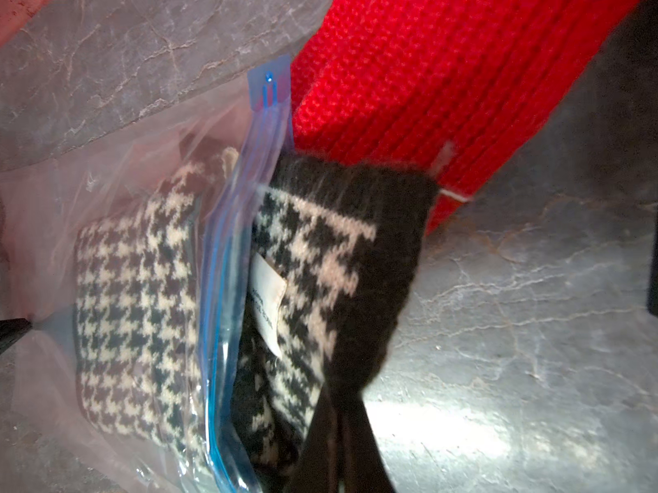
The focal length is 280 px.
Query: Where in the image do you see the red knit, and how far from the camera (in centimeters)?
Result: column 419, row 77, 11.4 cm
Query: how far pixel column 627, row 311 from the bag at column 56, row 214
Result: 49.1 cm
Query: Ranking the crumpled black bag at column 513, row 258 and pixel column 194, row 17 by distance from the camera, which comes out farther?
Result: not in the image
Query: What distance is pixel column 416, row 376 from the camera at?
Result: 16.5 cm
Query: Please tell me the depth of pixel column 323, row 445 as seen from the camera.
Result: 6.8 cm
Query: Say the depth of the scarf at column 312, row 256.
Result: 10.6 cm
